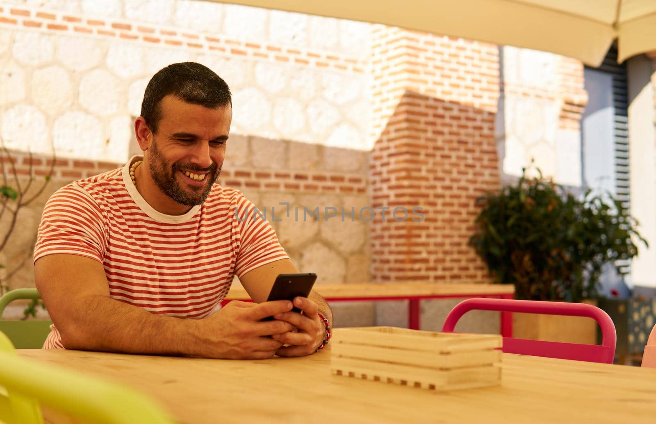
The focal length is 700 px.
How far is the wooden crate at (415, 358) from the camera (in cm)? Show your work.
Endpoints: (330, 351), (502, 365)
Real size ≈ 26.4 cm
Size in pixels = √((502 − 330)² + (365 − 351)²) = 173 px
Distance from the camera = focal length × real size ÷ size in pixels = 700 × 26.4 ÷ 173 = 106.8 cm
